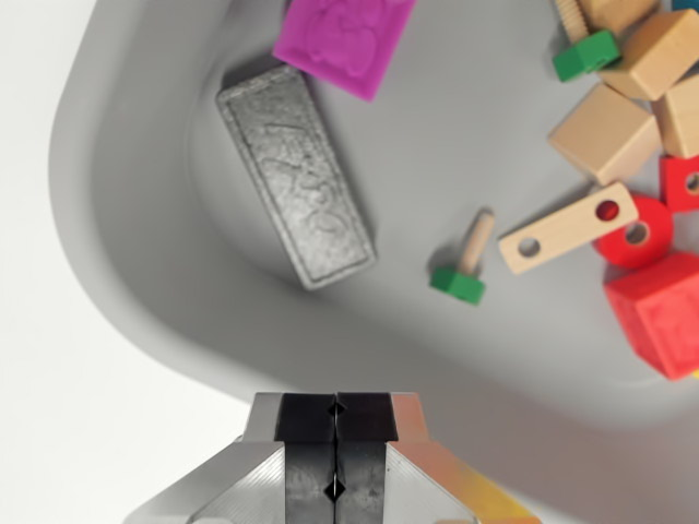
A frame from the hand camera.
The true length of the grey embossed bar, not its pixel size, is 126 mm.
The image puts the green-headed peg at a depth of 352 mm.
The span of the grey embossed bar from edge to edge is 49 mm.
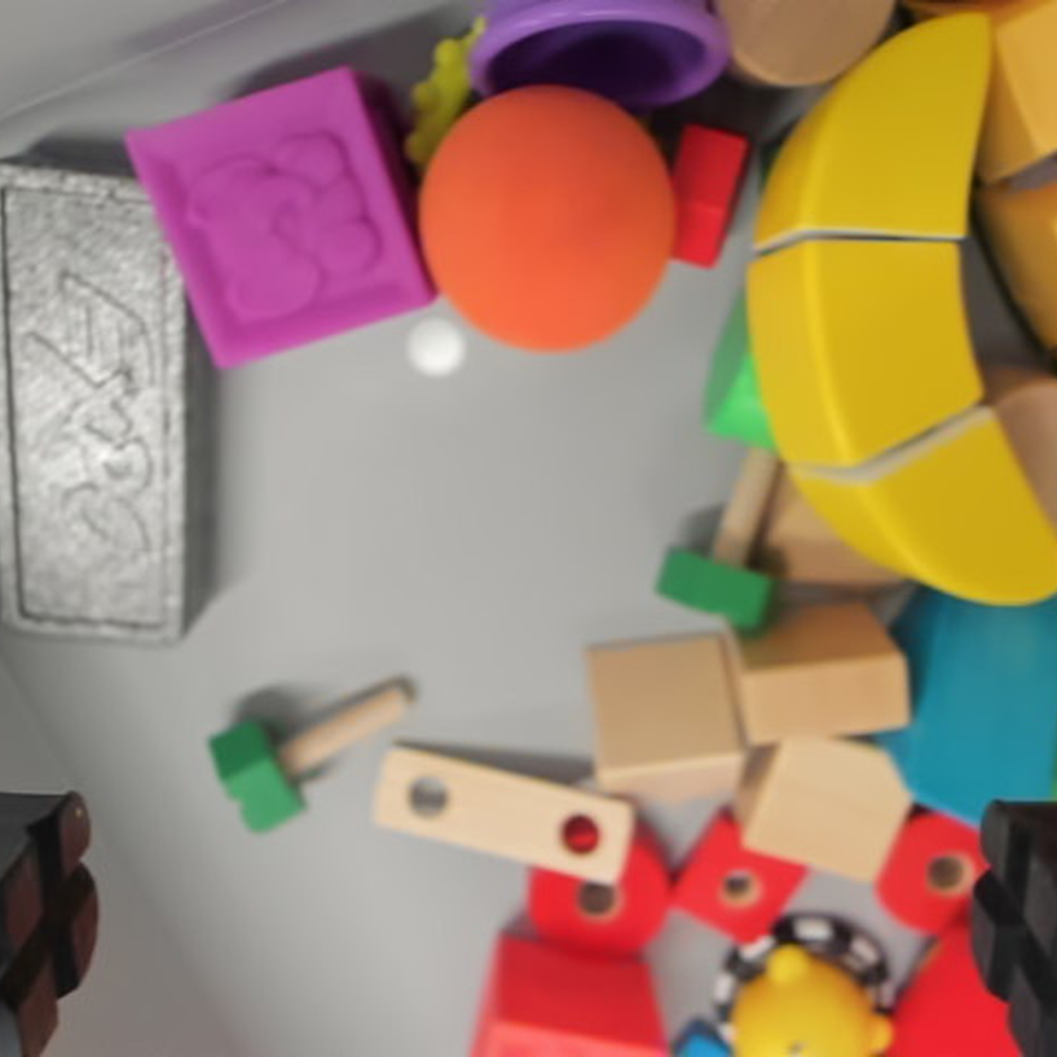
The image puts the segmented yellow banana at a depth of 247 mm.
